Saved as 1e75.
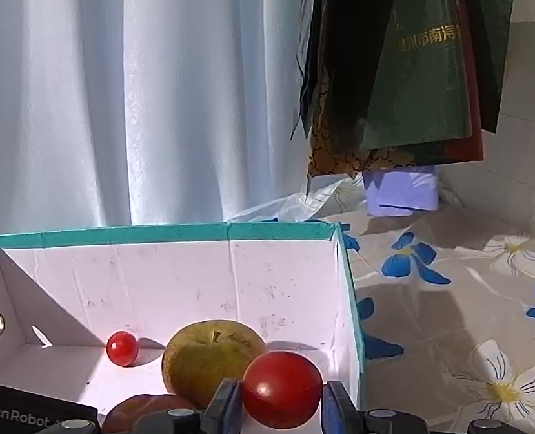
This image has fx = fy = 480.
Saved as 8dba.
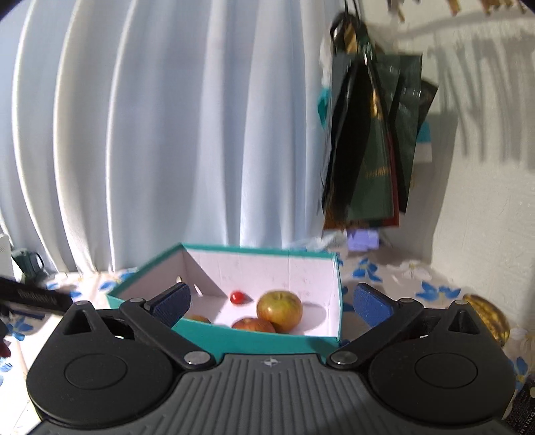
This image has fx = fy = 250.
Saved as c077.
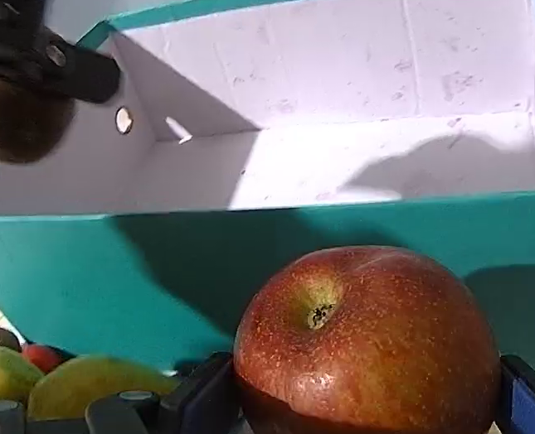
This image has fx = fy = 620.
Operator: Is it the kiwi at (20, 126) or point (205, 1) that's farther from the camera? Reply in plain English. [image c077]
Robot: Point (205, 1) is further away.
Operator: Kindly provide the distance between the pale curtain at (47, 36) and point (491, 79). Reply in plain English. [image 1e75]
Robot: The distance is about 44.3cm.
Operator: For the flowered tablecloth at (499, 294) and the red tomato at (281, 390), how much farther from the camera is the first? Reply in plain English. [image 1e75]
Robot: It's 29.9cm farther away.
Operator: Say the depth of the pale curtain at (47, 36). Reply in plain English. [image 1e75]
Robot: Estimated at 46.5cm.
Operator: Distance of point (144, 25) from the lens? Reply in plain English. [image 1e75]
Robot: Maybe 50.0cm.
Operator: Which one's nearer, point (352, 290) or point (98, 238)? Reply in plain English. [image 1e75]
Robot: Point (352, 290).
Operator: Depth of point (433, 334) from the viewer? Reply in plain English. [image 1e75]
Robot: Approximately 37.5cm.
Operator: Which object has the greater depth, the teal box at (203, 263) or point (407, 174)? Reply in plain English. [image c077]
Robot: point (407, 174)
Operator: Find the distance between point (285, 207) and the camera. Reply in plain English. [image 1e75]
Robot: Somewhere near 63.8cm.
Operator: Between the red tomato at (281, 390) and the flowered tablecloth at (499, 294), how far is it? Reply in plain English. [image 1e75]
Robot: It's about 37.1cm.
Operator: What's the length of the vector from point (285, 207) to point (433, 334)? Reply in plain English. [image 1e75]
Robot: About 30.7cm, straight-line.
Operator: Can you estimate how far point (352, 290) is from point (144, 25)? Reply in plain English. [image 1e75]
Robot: Around 40.3cm.
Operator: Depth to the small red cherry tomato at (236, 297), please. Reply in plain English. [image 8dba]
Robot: I'd say 43.7cm.
